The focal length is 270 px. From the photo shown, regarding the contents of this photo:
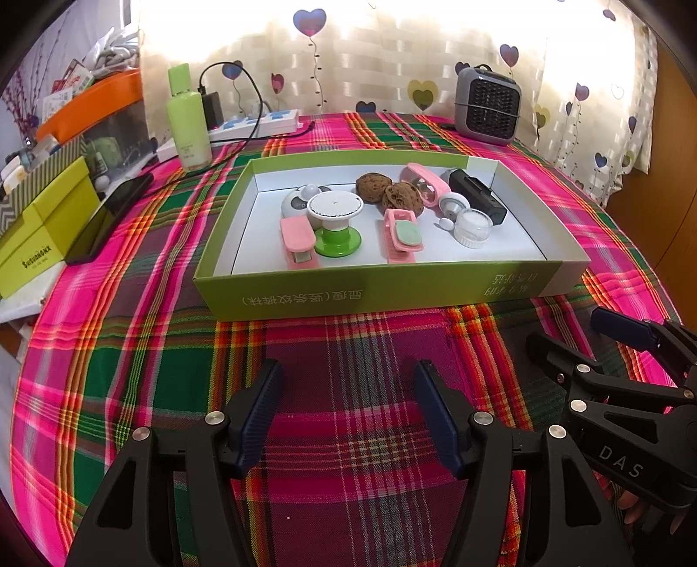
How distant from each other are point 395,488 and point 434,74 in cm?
65.0

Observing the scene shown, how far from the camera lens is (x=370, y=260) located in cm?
16.8

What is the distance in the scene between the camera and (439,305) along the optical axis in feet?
0.464

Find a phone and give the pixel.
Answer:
(111, 215)

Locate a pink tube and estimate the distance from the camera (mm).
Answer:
[424,183], 197 mm

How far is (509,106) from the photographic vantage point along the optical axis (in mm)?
295

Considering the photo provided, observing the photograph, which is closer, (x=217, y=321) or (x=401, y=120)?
(x=217, y=321)

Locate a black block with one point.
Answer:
(476, 196)

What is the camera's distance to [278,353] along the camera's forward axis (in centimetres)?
12.9

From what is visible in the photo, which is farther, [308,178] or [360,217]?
[308,178]

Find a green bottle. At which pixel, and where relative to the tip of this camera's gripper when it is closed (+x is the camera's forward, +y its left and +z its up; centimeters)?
(187, 119), offset (10.2, 19.6, 25.2)

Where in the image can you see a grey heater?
(488,106)

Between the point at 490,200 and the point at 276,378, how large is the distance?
199 millimetres

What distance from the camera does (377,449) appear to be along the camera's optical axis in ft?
0.329

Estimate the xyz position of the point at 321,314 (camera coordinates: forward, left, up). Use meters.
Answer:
(0.139, 0.014, -0.009)

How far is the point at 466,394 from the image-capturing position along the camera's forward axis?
114mm

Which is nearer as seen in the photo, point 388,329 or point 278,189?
point 388,329

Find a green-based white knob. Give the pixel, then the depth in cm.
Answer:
[335, 217], 14.5 cm

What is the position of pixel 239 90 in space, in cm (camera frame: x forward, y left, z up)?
(40.6, 22.8, 43.1)

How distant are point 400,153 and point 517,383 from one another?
0.198 m

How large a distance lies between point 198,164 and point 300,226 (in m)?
0.250

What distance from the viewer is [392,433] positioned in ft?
0.342

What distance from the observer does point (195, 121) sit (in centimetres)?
24.1
